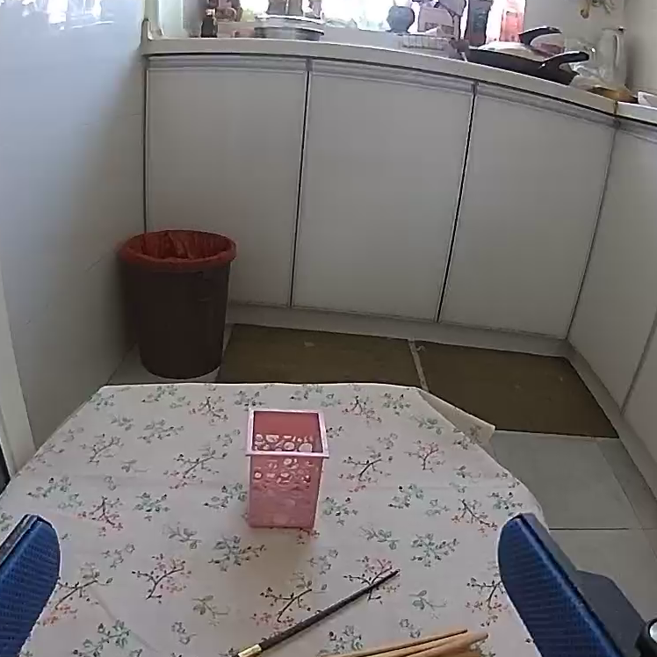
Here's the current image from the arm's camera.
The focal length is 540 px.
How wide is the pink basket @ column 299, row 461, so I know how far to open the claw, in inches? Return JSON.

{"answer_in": 2.7}

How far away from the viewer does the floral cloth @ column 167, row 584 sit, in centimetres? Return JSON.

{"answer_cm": 47.0}

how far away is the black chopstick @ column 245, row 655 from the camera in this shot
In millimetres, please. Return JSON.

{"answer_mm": 408}

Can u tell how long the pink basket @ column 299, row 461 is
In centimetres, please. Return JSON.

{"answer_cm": 12.0}

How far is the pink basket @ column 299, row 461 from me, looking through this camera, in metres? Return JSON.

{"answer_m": 0.500}

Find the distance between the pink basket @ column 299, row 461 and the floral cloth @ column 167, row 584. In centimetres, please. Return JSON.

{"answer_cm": 17.0}

